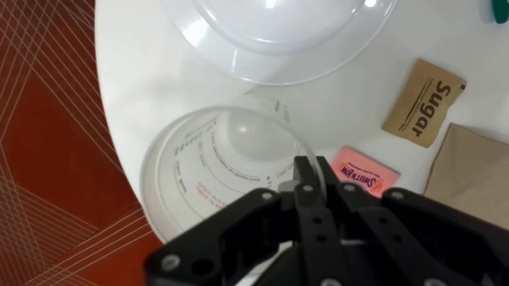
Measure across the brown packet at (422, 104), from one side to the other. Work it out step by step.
True span: about 4.4 cm
Edge pixels: (400, 92), (445, 116)
Span in pixels = sqrt((445 - 400)^2 + (116 - 92)^2) = 51 px
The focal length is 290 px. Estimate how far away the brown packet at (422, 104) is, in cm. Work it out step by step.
Depth = focal length * true span / span in pixels = 290 * 4.4 / 51 = 25.0 cm
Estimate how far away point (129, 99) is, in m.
0.247
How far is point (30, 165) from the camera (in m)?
0.558
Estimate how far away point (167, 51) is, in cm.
23.3
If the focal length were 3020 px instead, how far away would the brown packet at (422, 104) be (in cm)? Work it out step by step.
Depth = focal length * true span / span in pixels = 3020 * 4.4 / 51 = 260.5 cm
